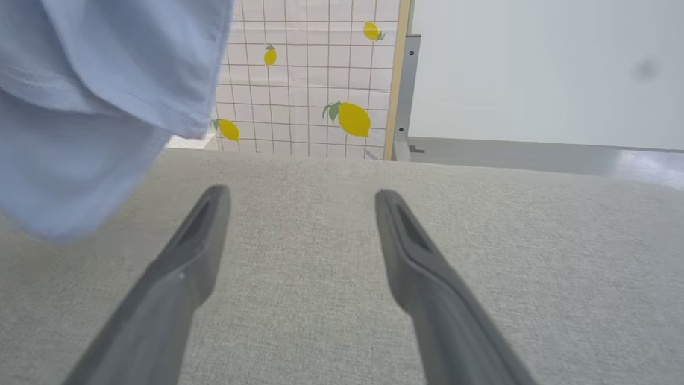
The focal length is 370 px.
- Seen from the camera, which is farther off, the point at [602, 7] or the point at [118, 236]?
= point at [602, 7]
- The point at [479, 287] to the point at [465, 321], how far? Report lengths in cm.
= 22
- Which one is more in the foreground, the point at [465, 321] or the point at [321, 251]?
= point at [465, 321]
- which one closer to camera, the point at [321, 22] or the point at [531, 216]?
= point at [531, 216]
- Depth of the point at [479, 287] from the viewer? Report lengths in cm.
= 28
